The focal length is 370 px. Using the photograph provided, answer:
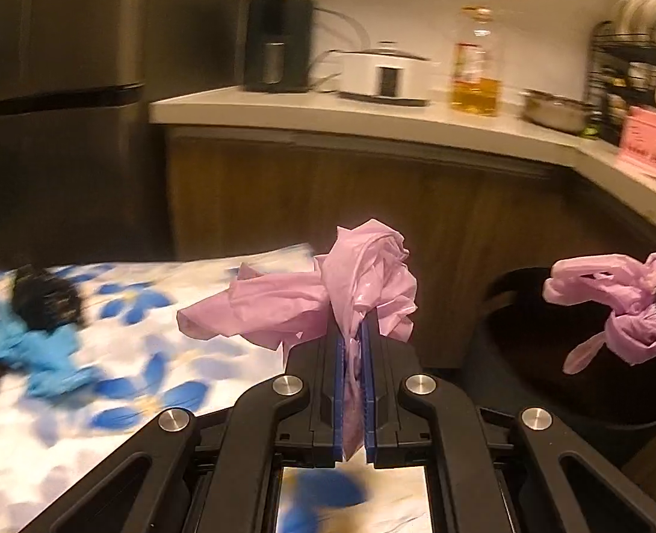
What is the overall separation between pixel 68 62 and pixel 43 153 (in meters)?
0.252

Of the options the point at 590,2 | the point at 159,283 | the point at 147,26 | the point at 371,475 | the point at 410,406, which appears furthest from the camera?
the point at 590,2

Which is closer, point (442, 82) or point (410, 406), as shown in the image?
point (410, 406)

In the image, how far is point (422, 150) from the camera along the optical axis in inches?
29.10

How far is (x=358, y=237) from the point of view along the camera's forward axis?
0.467ft

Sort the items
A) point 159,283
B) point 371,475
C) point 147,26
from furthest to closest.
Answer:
point 147,26
point 159,283
point 371,475

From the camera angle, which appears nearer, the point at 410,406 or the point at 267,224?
the point at 410,406

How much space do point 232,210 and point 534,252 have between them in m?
0.748

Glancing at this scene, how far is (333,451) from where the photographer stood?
0.071 m

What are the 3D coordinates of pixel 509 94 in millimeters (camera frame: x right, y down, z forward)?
(647, -602, 1110)

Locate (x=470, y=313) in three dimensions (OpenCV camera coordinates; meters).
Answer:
(0.376, 0.132, 0.937)

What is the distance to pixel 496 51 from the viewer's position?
876 mm

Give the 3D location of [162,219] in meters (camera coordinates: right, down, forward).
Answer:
(-0.429, -0.112, 0.887)

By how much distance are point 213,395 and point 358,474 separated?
0.127 metres

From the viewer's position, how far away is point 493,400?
246mm

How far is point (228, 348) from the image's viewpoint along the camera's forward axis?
1.111ft

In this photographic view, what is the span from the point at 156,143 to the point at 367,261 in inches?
33.03

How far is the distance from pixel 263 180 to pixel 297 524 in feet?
2.397

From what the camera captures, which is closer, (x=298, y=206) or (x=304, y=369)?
(x=304, y=369)

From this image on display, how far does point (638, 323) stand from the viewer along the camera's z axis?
0.406ft

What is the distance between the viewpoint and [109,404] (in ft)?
0.816

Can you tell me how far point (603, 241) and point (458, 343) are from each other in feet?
1.701

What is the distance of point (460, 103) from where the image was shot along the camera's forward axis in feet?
3.202
